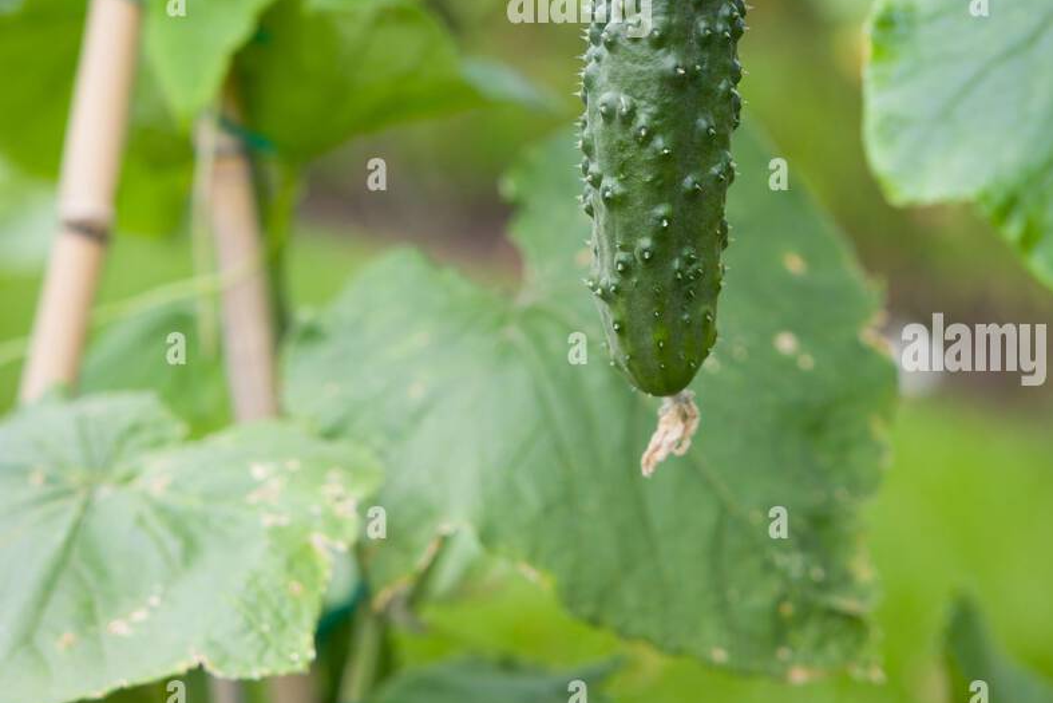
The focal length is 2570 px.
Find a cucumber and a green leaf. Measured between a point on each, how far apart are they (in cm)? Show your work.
Cucumber: at (681, 39), depth ≈ 50.1 cm
Green leaf: at (600, 431), depth ≈ 63.5 cm
Offset across the image ≈ 9.7 cm
Depth offset = 63.5 - 50.1 = 13.4 cm
Straight-line distance = sqrt(offset across the image^2 + depth offset^2) = sqrt(9.7^2 + 13.4^2) = 16.5 cm
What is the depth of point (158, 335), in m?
0.792
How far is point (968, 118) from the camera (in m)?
0.462
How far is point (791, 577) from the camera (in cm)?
63.2
